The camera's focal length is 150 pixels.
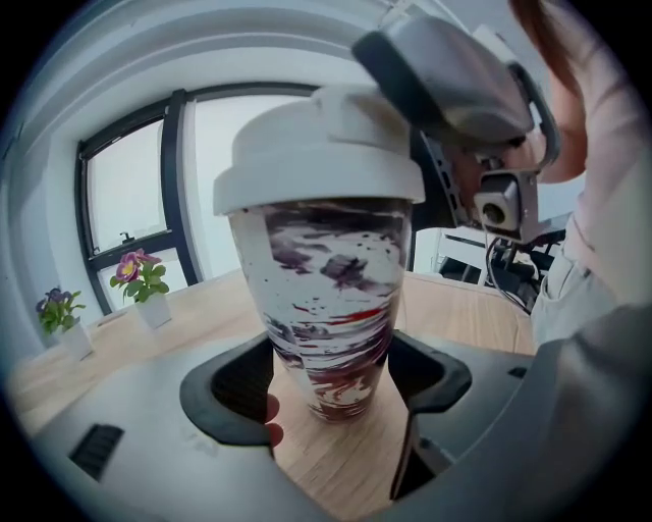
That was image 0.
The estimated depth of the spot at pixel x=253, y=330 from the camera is 211 mm.
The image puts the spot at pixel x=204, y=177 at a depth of 684 mm.
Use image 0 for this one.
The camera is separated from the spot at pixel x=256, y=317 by 242 mm.
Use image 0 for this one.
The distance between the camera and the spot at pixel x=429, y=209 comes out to 118 mm.
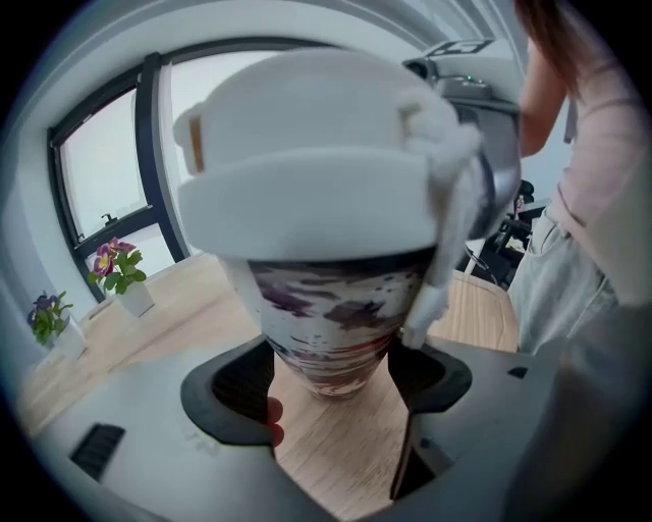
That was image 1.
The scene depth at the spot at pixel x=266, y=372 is 84 mm.
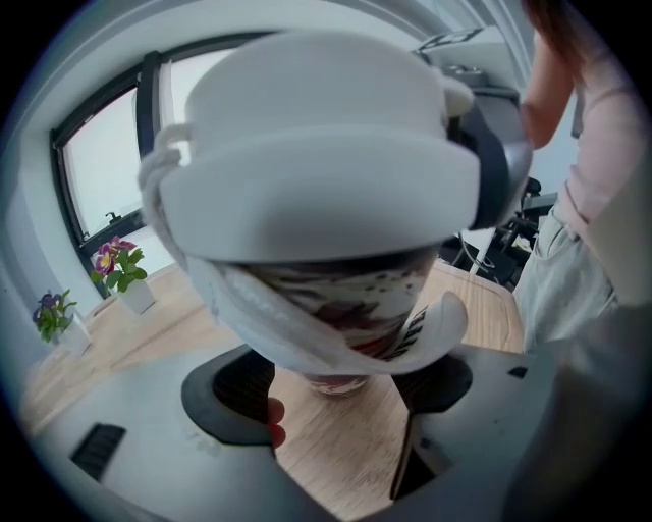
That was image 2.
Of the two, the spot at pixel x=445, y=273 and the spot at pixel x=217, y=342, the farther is the spot at pixel x=445, y=273.
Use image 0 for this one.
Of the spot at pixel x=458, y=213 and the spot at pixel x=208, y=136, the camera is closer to the spot at pixel x=458, y=213.
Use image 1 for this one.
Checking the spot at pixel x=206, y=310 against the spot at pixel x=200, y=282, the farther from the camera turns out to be the spot at pixel x=200, y=282.
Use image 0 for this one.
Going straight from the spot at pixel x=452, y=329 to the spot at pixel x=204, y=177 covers 1181 mm.
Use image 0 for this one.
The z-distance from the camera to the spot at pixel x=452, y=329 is 175 mm.
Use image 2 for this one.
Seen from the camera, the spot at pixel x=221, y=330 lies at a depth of 176 mm.
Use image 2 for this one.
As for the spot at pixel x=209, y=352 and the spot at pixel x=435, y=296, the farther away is the spot at pixel x=435, y=296.
